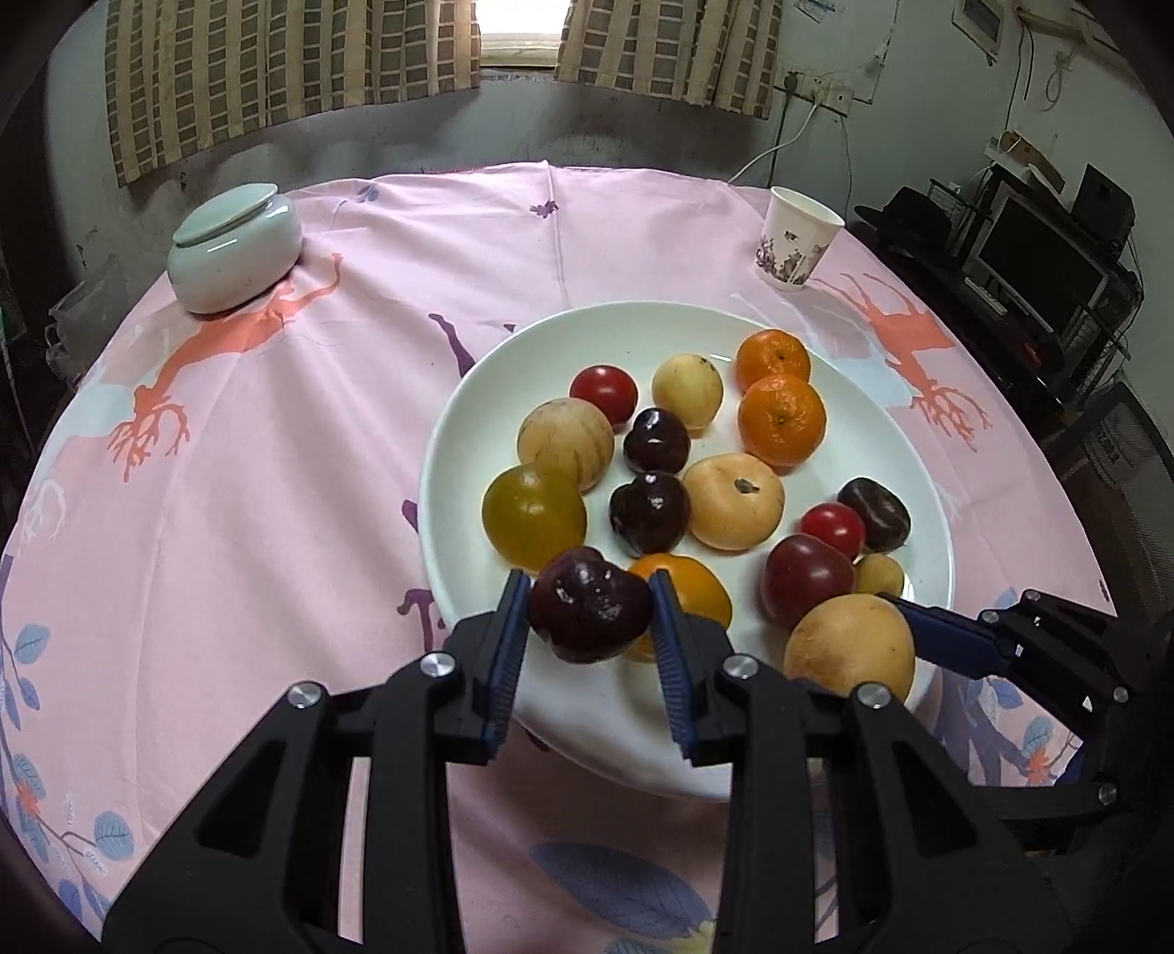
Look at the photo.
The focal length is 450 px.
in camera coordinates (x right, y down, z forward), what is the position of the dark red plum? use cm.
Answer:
0.1, 3.4, 10.7
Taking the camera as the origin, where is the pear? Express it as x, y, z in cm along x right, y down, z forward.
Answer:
7.4, 5.1, 10.3
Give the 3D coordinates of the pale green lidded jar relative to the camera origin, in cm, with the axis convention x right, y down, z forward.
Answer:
-28.2, -17.6, 24.8
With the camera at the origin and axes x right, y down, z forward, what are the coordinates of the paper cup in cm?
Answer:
17.9, -19.5, 31.9
